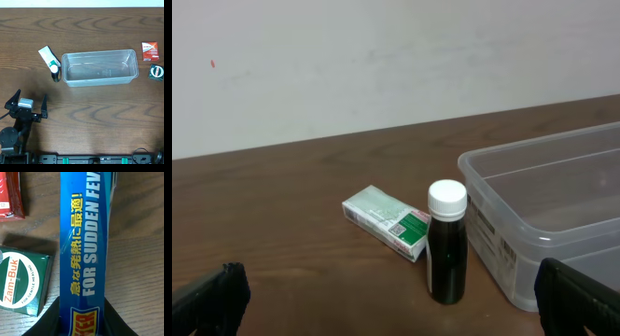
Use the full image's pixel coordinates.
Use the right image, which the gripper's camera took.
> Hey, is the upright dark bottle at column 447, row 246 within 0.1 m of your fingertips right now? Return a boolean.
false
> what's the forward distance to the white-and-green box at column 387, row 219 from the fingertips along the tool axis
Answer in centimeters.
21 cm
